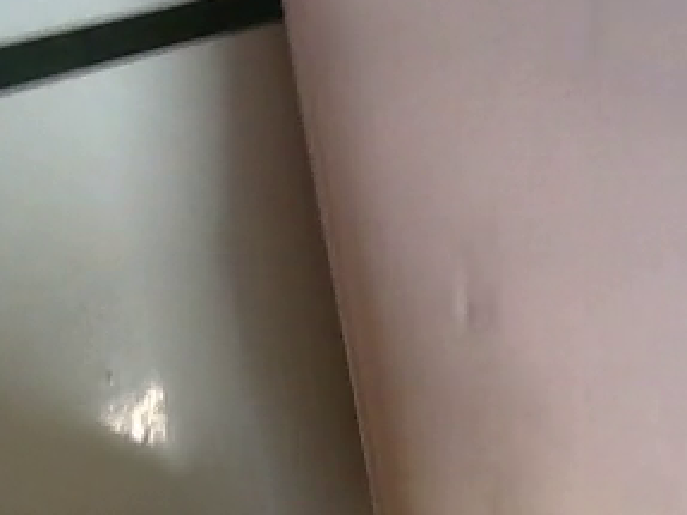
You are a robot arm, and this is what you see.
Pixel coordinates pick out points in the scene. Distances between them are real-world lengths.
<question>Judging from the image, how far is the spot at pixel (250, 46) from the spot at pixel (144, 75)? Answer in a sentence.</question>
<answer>Between the spot at pixel (250, 46) and the spot at pixel (144, 75), the distance is 1.3 cm.</answer>
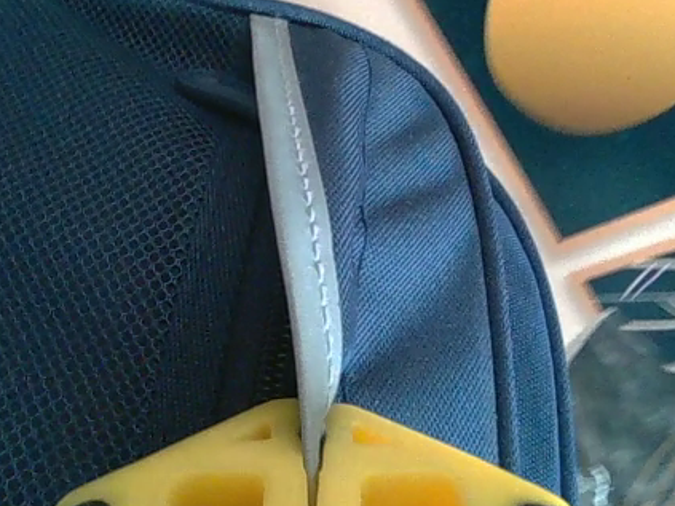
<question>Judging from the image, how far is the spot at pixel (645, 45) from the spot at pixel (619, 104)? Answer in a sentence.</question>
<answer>Between the spot at pixel (645, 45) and the spot at pixel (619, 104), the distance is 4.9 cm.</answer>
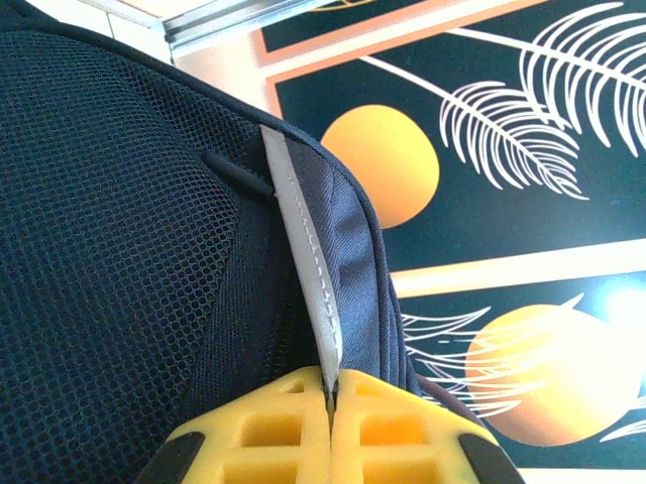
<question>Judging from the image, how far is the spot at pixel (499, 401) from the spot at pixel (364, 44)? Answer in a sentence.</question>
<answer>Between the spot at pixel (499, 401) and the spot at pixel (364, 44), the distance is 56.0 cm.</answer>
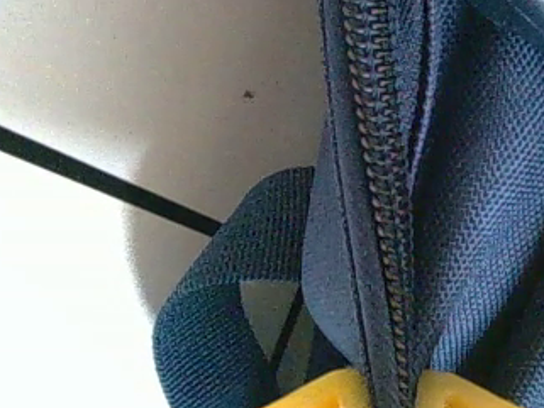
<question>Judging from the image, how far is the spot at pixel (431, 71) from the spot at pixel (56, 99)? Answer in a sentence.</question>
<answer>Between the spot at pixel (431, 71) and the spot at pixel (56, 99), the distance is 7.4 cm.</answer>
